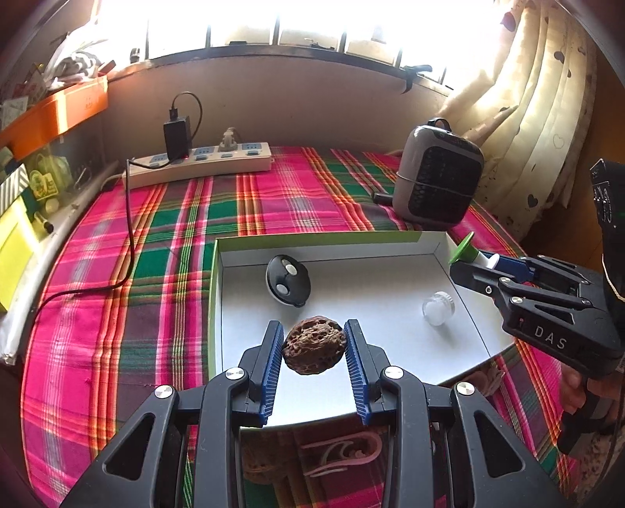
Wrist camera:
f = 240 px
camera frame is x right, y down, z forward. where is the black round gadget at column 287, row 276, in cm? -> (-1.9, 0.8, 18.9)
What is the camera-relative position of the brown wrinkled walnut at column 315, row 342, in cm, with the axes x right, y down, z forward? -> (0.2, 3.4, 10.1)
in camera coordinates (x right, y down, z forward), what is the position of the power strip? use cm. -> (-16.2, -15.7, 31.5)
